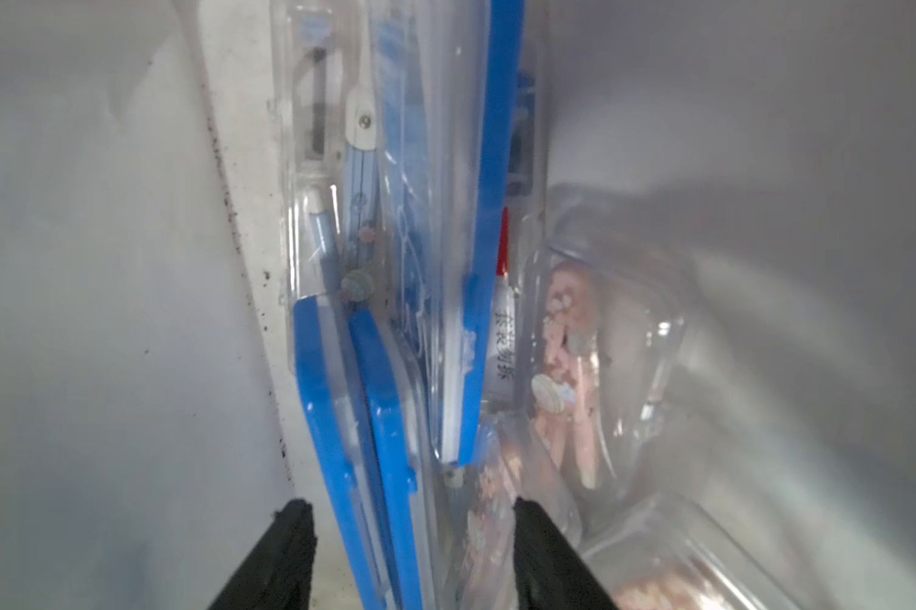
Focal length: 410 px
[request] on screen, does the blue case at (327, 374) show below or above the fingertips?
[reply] Above.
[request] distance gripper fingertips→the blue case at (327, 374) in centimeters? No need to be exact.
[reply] 5cm.
